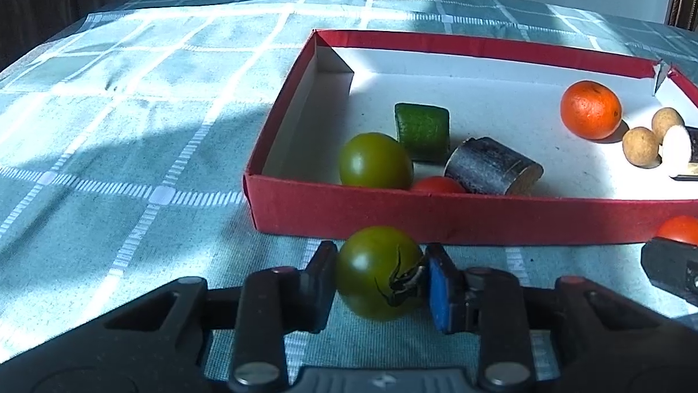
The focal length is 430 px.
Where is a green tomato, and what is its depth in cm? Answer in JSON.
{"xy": [378, 277], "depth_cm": 12.9}
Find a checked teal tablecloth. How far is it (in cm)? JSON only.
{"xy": [109, 128], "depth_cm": 25.6}
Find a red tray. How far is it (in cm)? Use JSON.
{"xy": [453, 223], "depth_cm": 17.8}
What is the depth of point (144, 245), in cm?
17.6
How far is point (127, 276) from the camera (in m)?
0.16
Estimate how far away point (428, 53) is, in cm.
33.1
